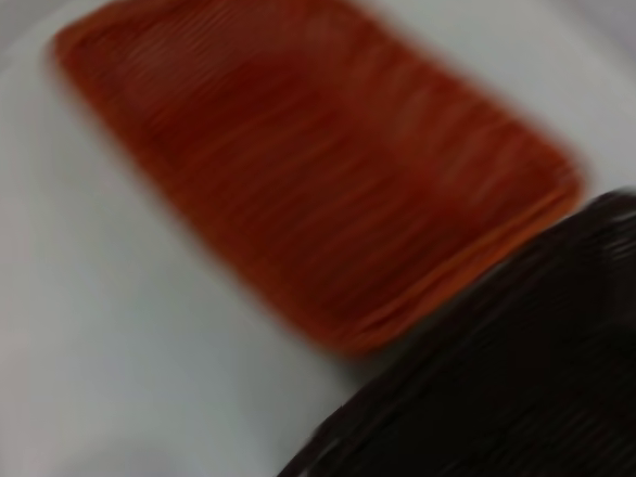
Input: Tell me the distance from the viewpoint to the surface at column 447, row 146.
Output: 0.451 metres
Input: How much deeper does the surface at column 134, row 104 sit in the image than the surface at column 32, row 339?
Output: 0.092 metres
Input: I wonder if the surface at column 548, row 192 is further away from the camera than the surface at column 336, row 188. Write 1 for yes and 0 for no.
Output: 0
